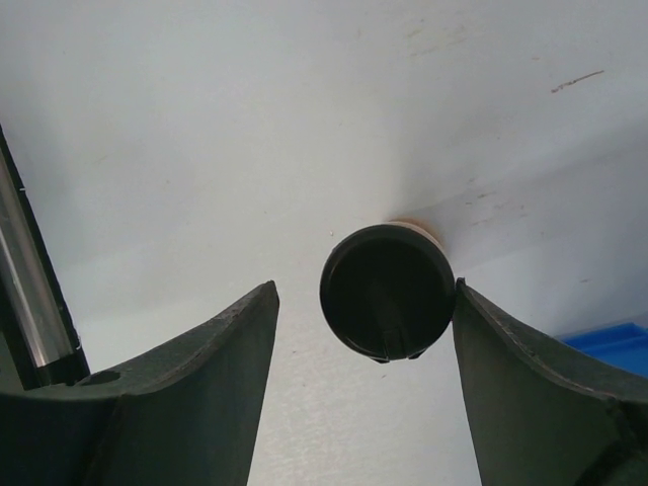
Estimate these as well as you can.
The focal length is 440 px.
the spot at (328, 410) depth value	24.7 centimeters.
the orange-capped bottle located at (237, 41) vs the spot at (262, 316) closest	No orange-capped bottle in this image.
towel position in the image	Not in view.
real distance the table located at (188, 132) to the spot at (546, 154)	19.2 centimeters.
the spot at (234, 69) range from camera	24.3 centimeters.
